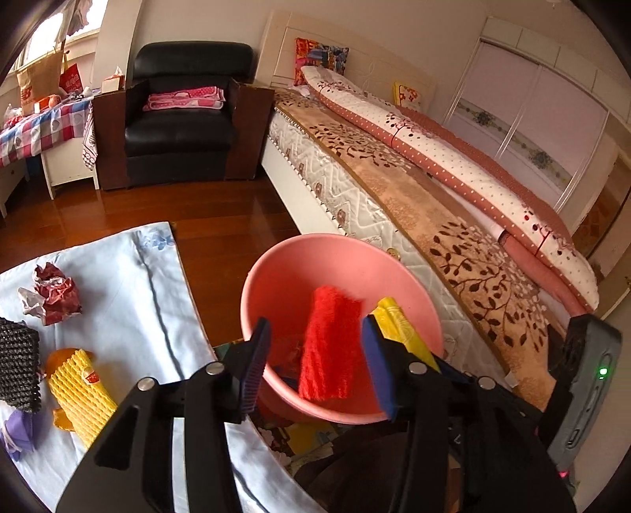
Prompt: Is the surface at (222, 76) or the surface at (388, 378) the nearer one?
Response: The surface at (388, 378)

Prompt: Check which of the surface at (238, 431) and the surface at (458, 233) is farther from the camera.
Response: The surface at (458, 233)

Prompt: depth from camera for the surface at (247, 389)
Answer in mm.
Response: Around 74mm

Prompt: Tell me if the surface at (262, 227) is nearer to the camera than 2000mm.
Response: Yes

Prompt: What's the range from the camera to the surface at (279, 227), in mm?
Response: Around 1116mm

